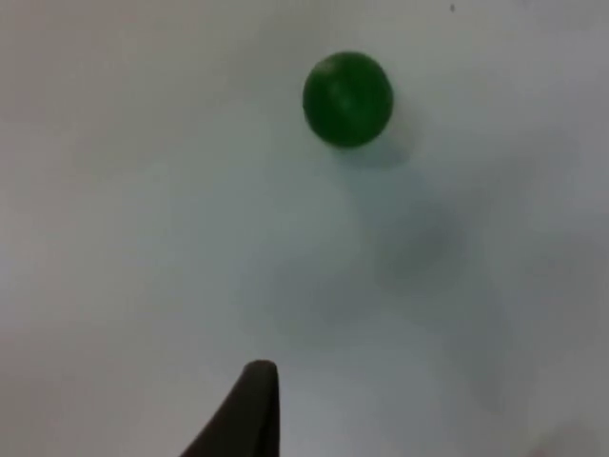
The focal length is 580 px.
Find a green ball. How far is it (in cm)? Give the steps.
Location: (347, 95)
Opposite edges: (347, 51), (347, 147)
Size in pixels = 147 - 51 = 96 px
Actual size ≈ 4.3 cm
Depth = focal length · actual size / size in pixels = 580 · 4.3 / 96 = 26.0 cm
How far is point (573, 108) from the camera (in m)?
0.307
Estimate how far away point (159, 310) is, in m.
0.286
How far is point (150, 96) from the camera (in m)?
0.308
